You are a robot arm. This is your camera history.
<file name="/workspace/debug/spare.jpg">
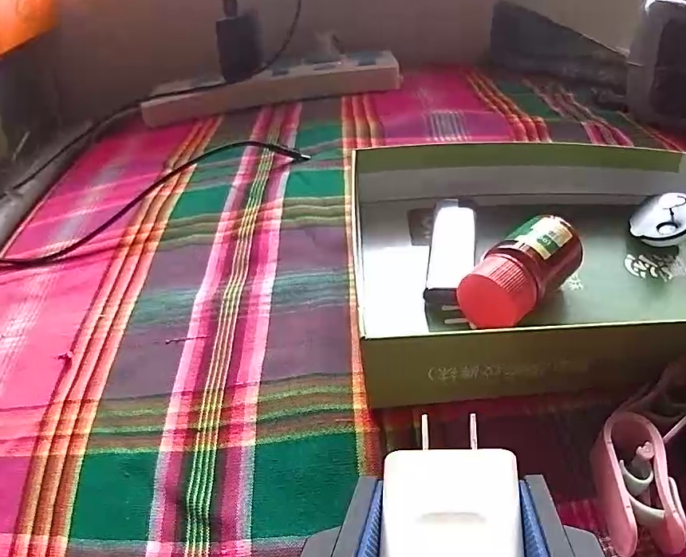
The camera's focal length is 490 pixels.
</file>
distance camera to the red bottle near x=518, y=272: 17.8cm.
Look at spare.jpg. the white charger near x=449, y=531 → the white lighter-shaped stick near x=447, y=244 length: 15.1cm.
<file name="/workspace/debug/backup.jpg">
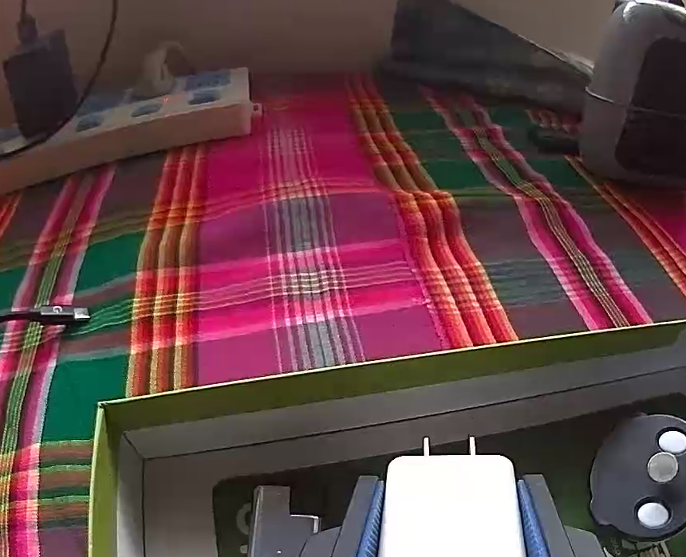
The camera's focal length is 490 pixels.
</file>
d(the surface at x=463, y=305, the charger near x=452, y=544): 12.8cm.
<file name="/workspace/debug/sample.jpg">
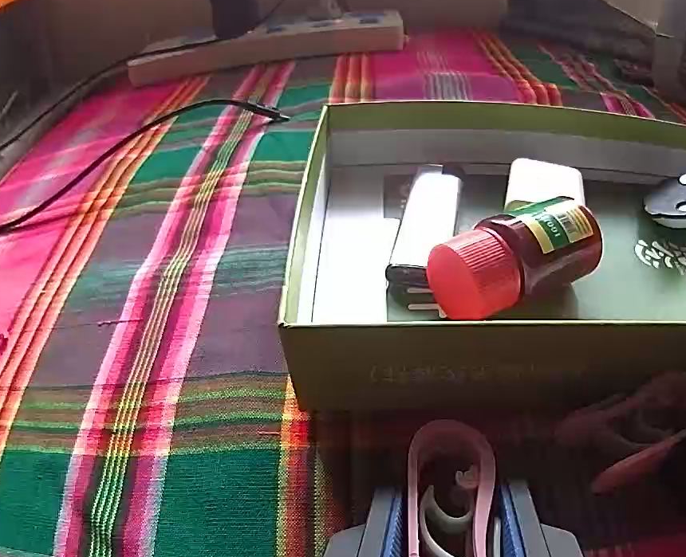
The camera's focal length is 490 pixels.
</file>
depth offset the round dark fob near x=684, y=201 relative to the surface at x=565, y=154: -4.2cm.
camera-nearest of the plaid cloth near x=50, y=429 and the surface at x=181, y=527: The surface at x=181, y=527.
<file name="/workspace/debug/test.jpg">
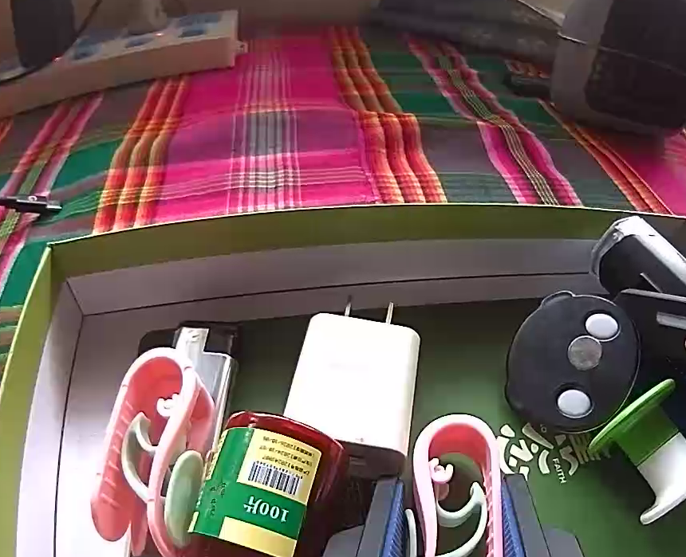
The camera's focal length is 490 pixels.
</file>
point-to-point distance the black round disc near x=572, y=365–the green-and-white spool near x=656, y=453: 3.7cm.
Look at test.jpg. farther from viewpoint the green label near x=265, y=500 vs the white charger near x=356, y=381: The white charger.
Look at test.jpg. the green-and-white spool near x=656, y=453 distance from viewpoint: 11.2cm.
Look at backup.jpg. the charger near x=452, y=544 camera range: 9.0cm.
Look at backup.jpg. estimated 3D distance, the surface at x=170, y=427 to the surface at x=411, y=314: 10.7cm.
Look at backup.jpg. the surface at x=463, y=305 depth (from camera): 20.6cm.
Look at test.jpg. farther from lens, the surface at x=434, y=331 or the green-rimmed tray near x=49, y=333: The surface at x=434, y=331.
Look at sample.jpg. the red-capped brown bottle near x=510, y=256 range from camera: 14.2cm.
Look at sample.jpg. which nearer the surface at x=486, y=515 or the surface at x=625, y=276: The surface at x=486, y=515.
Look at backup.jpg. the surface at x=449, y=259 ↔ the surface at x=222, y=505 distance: 14.8cm.
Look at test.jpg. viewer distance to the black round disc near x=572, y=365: 13.1cm.
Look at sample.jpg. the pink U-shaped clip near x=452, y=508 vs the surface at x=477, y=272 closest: The pink U-shaped clip near x=452, y=508.
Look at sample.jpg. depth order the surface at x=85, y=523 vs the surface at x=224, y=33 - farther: The surface at x=224, y=33.
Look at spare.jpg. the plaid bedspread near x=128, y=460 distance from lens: 16.8cm.
